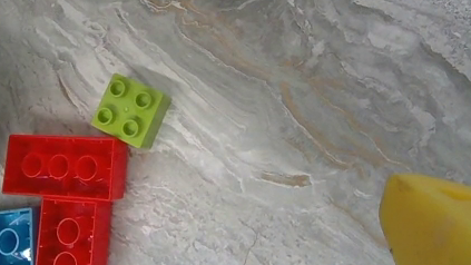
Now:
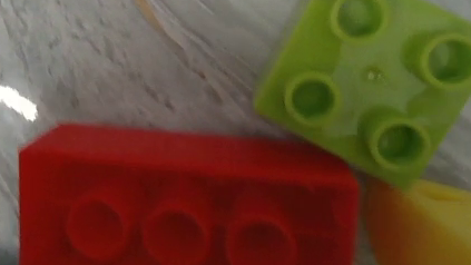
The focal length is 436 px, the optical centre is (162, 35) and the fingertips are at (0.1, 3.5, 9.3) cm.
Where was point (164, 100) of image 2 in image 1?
[69, 128]
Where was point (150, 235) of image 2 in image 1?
[50, 166]
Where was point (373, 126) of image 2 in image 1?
[122, 123]
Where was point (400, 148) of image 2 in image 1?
[130, 130]
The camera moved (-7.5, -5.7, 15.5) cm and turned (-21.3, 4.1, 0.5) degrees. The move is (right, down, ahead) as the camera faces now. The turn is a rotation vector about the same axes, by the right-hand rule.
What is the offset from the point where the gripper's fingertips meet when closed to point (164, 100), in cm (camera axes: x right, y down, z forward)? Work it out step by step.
Same point in image 1: (69, 128)
Lens distortion: small
Corrected for the turn = (69, 128) rotated by (21.3, -4.1, -0.5) degrees = (37, -35)
Shift in y = -35 - 100 = -135 px
Pixels from centre = -35 - 35 = -70 px
Depth = (focal length · move down - pixels from centre · move ahead) / shift = (436 · (-5.7) - (-70) · 15.5) / (-135) = (-2485.2 - (-1085)) / (-135) = -1400.2 / (-135) = 10.4 cm
Right of the camera = (x - centre x) · depth / focal length = (164 - 162) · 10.4 / 436 = 0.0 cm
Down from the camera = (y - centre y) · depth / focal length = (100 - 35) · 10.4 / 436 = 1.6 cm
Offset = (right, down, depth) - fingertips = (0.0, 1.6, 10.4) - (0.1, 3.5, 9.3) = (-0.1, -1.9, 1.1) cm
Between the fingers? no
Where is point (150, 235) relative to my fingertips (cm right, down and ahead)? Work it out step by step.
Same point in image 1: (50, 166)
Lens distortion: small
Corrected for the turn = (50, 166) rotated by (21.3, -4.1, -0.5) degrees = (21, 2)
Shift in y = 2 - 235 = -233 px
Pixels from centre = 2 - 35 = -33 px
Depth = (focal length · move down - pixels from centre · move ahead) / shift = (436 · (-5.7) - (-33) · 15.5) / (-233) = (-2485.2 - (-511.5)) / (-233) = -1973.7 / (-233) = 8.5 cm
Right of the camera = (x - centre x) · depth / focal length = (150 - 162) · 8.5 / 436 = -0.2 cm
Down from the camera = (y - centre y) · depth / focal length = (235 - 35) · 8.5 / 436 = 3.9 cm
Offset = (right, down, depth) - fingertips = (-0.2, 3.9, 8.5) - (0.1, 3.5, 9.3) = (-0.3, 0.4, -0.8) cm
Between the fingers? yes
